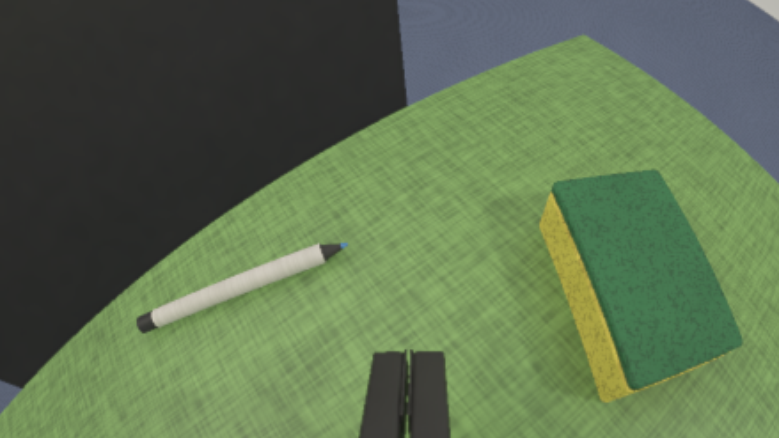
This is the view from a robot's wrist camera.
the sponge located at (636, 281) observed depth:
142 mm
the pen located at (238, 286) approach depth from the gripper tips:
66 mm
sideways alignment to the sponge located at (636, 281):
right: 89 mm
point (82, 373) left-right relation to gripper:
left
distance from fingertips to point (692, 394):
141 mm
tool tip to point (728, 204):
232 mm
